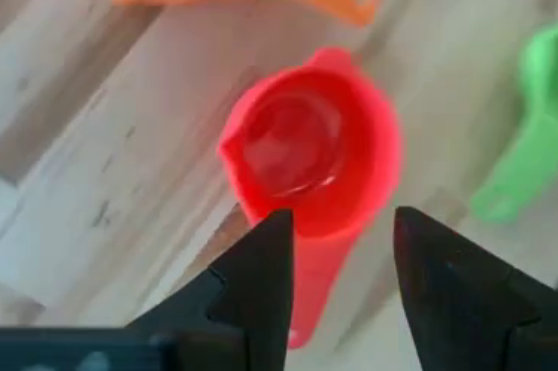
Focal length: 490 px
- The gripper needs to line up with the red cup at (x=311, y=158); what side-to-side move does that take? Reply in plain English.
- Probably 0.8cm left.
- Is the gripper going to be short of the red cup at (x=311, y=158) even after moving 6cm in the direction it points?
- yes
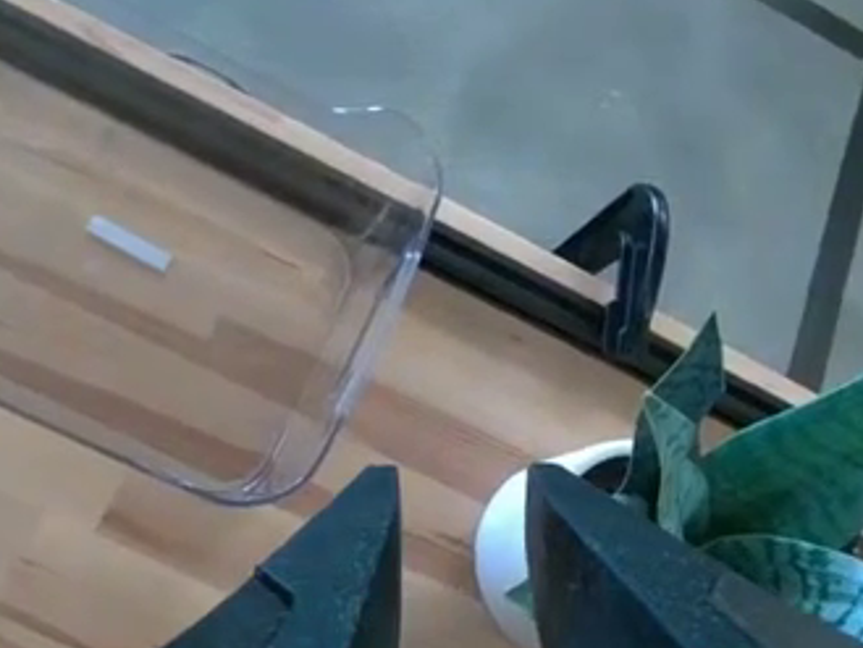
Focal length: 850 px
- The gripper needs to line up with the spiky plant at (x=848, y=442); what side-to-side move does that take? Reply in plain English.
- Probably 14.1cm right.
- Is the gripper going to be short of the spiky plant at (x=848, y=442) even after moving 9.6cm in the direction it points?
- yes
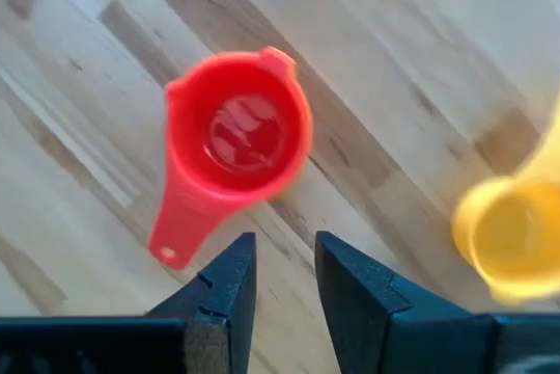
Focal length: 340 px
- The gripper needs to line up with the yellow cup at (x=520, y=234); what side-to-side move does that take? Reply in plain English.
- Probably 17.3cm right.
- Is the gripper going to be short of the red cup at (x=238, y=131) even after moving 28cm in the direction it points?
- no
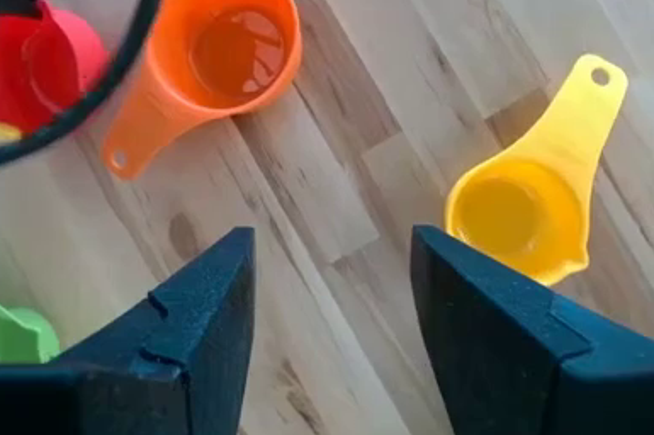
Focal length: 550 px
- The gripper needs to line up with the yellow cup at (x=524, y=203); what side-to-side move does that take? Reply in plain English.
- Probably 12.7cm right.
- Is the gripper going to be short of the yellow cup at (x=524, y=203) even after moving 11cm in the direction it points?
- yes
